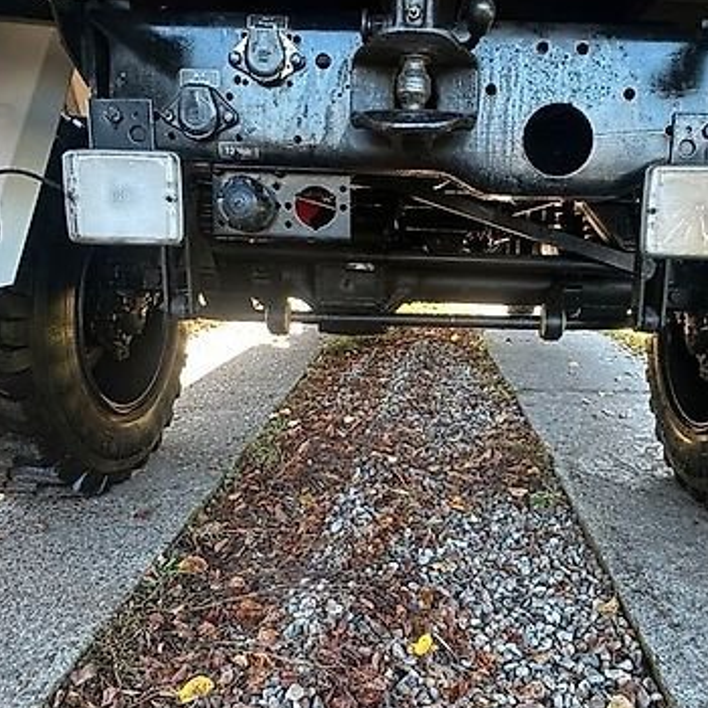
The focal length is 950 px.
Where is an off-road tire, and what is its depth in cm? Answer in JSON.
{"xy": [53, 381], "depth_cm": 223.5}
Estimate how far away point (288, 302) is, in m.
2.532
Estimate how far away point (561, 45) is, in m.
1.709
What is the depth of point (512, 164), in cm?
172.9
